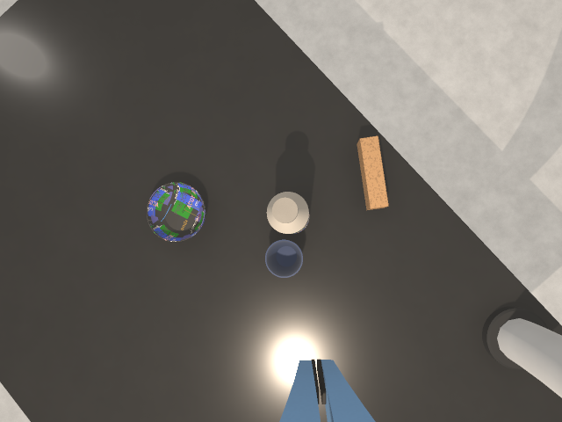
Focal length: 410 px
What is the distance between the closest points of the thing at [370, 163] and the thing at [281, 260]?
11.9 cm

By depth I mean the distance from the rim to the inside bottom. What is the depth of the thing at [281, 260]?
5.7 cm

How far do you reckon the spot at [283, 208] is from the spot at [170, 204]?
26.2 cm

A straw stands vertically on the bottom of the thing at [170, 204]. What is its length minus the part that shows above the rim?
3.2 cm

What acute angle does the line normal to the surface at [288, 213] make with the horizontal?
90°

